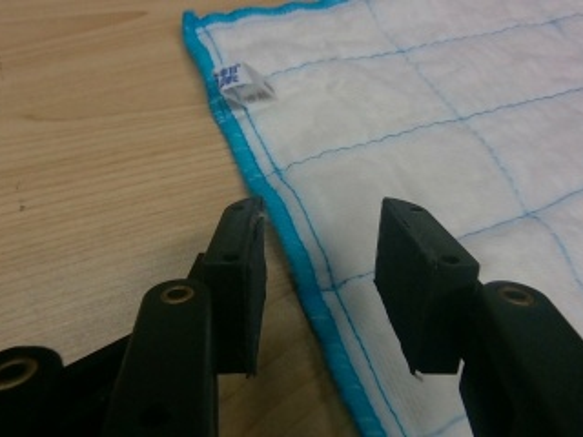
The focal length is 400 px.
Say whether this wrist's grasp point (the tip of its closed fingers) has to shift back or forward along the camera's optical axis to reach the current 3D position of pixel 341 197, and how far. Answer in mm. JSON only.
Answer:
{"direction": "forward", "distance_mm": 28}

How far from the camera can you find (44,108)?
149mm

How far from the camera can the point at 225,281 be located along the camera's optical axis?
0.242ft

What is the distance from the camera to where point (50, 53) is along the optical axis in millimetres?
164

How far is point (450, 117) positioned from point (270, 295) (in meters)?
0.109

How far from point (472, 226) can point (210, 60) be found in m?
0.125

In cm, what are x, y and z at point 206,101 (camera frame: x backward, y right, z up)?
(-15.8, -3.4, 4.7)

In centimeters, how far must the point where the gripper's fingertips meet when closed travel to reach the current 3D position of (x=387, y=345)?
3.6

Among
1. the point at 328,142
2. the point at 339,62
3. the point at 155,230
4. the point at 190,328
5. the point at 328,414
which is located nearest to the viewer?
the point at 190,328

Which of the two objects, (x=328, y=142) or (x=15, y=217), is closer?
(x=15, y=217)

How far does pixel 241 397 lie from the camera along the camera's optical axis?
0.106m

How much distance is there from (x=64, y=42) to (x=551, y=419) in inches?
7.97

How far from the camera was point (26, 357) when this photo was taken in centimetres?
5.8

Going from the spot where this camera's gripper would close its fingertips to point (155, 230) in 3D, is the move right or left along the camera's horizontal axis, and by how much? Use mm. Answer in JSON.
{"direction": "left", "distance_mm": 52}

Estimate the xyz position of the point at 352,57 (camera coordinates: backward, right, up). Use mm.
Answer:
(-181, 28, 74)

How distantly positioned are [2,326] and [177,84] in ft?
0.348

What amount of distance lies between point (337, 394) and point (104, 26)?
17.9 cm

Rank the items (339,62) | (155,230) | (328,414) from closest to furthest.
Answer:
1. (328,414)
2. (155,230)
3. (339,62)

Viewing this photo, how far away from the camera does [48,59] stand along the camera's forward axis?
0.162 m

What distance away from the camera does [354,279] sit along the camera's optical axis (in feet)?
0.415

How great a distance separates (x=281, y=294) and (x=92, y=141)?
0.294ft

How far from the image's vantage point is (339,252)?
13.1cm

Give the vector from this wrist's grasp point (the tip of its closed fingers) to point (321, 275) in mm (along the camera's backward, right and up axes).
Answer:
(-12, 1, -11)

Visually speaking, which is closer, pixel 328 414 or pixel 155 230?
pixel 328 414

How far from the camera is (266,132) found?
0.503 ft

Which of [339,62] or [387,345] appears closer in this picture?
[387,345]

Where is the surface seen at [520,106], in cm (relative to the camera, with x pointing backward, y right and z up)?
(-17.5, 10.1, 4.9)
